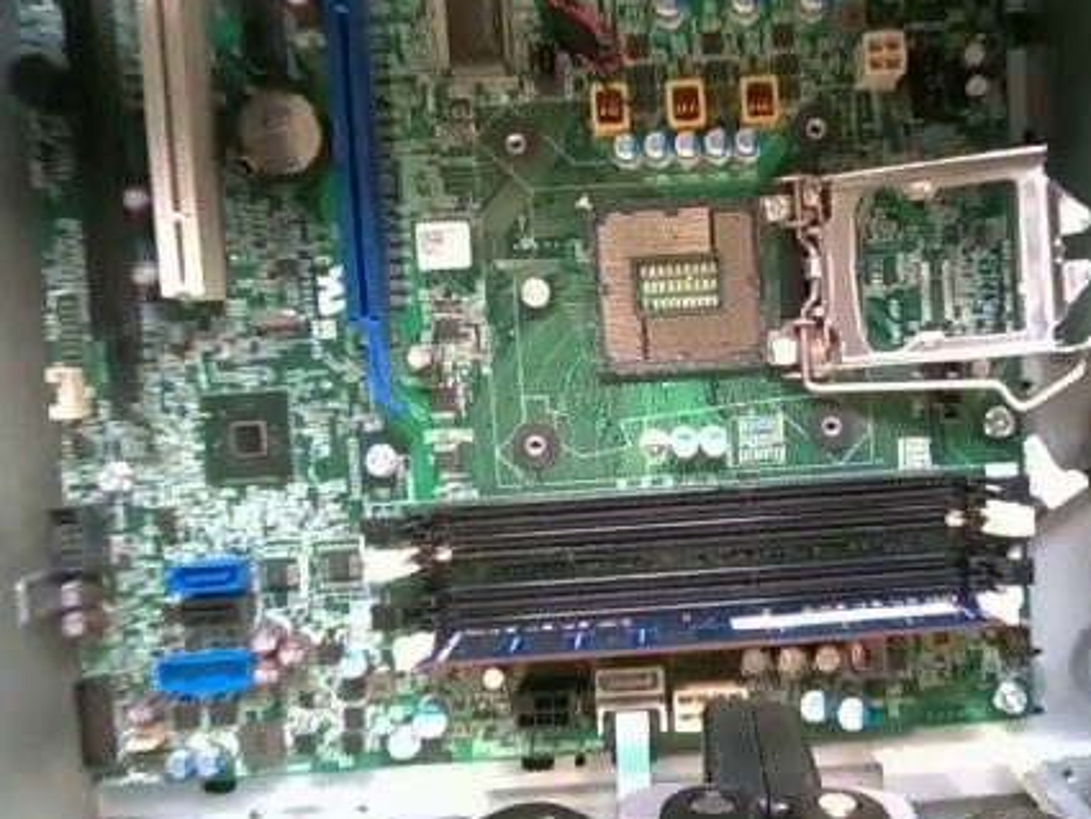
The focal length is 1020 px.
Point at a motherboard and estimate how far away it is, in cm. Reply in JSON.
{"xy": [555, 283], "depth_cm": 25.5}
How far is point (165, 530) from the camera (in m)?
0.254
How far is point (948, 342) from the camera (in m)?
0.242
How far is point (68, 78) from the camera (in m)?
0.243
